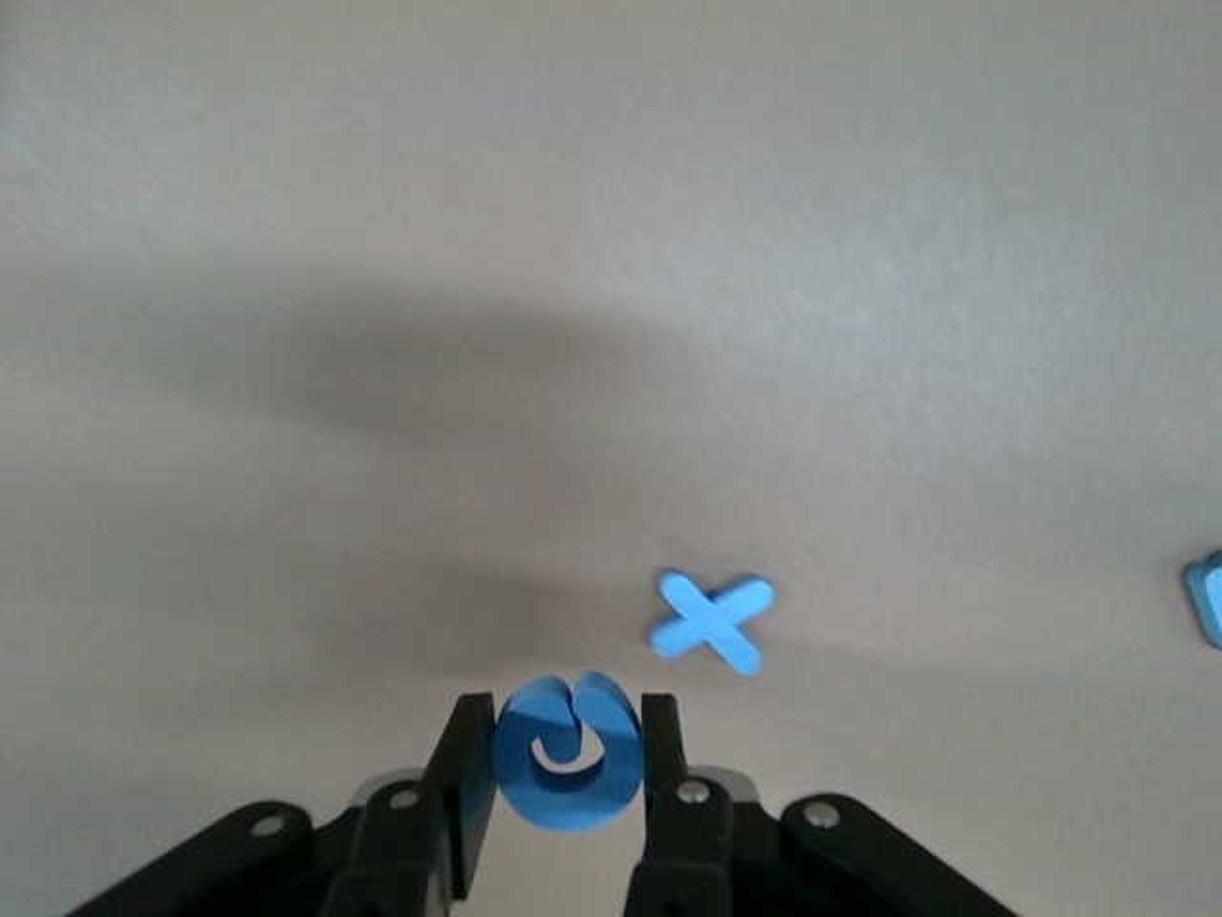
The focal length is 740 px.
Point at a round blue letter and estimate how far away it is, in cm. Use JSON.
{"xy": [568, 751], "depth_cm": 14.4}
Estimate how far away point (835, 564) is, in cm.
21.4
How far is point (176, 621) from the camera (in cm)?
22.2
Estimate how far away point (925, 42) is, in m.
0.19
